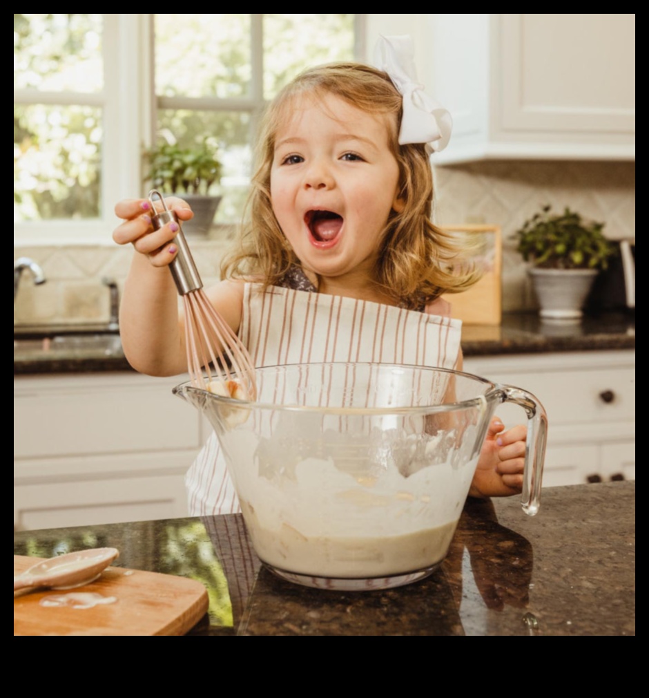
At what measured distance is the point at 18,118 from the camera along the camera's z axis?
7.73 ft

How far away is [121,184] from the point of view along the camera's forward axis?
7.95 feet

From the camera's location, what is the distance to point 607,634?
54 cm

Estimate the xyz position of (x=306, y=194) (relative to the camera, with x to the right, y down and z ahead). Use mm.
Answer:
(-21, -181, 1010)

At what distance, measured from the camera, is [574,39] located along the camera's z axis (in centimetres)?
225

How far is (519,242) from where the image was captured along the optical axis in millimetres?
2551

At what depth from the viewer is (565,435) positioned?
2.03 m

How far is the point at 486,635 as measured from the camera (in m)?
0.53

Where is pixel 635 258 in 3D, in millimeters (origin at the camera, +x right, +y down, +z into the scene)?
(874, -255, 2422)

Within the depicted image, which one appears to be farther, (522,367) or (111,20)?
(111,20)

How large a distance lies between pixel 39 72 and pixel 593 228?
5.26ft

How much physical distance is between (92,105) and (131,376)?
97 cm

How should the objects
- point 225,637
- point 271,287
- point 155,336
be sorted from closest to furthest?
point 225,637, point 155,336, point 271,287

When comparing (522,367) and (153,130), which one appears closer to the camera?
(522,367)

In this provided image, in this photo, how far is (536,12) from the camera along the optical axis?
2205 mm

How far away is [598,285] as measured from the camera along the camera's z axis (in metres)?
2.61

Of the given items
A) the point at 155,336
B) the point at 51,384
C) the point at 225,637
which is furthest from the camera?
the point at 51,384

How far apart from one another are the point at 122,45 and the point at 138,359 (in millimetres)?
1690

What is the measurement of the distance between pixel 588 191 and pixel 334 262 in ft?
6.12

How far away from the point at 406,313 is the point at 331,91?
0.96ft

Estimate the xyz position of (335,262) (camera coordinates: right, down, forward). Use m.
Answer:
(0.01, -0.11, 1.05)

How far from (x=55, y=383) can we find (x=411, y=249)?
93 cm

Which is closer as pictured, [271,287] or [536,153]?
[271,287]
